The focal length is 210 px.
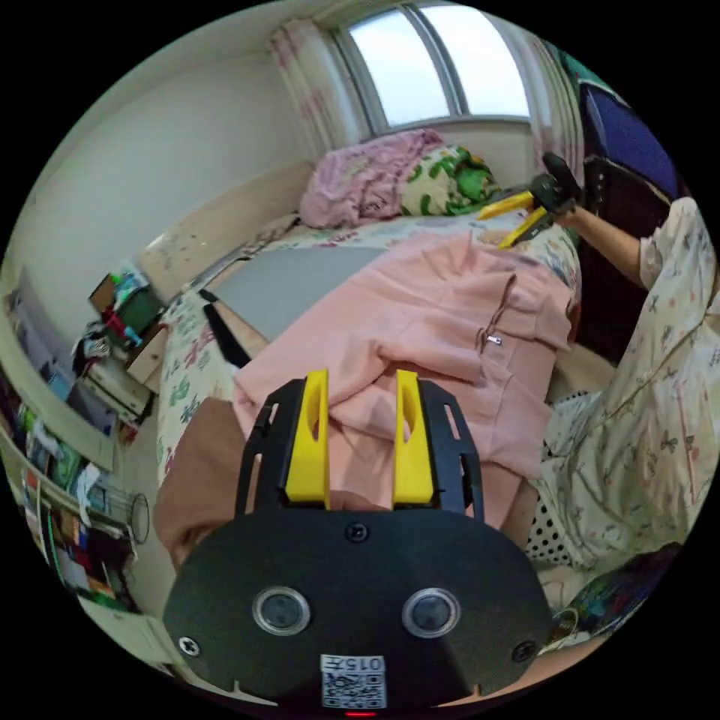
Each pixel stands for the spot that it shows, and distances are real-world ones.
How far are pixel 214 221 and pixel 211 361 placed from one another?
101.86 inches

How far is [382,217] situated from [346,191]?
0.395 m

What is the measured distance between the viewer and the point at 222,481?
31.2cm

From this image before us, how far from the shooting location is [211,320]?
0.947m

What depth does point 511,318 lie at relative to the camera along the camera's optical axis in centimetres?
41.9

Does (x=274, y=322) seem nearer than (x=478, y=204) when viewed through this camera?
Yes

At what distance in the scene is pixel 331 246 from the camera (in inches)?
44.76

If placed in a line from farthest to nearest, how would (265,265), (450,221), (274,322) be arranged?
(265,265)
(450,221)
(274,322)

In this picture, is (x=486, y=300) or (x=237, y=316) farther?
(x=237, y=316)

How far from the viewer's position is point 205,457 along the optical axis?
1.158ft

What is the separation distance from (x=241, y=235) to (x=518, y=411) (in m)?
3.273

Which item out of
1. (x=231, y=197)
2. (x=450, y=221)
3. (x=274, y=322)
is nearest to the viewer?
(x=274, y=322)

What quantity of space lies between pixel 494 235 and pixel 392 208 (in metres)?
0.791

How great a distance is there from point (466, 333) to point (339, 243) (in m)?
1.052

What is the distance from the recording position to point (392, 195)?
1171 mm

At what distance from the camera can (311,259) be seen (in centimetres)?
107.6

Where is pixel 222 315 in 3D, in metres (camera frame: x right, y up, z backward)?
(-0.767, 0.288, -0.987)

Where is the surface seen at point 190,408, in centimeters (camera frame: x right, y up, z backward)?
(-61.8, -14.5, -59.9)

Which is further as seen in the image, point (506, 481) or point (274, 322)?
point (274, 322)

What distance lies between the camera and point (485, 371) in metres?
0.357

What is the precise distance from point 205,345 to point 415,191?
154.8 cm

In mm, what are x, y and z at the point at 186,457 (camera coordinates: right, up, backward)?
(-401, -205, -353)

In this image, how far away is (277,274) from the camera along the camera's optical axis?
109.4 cm
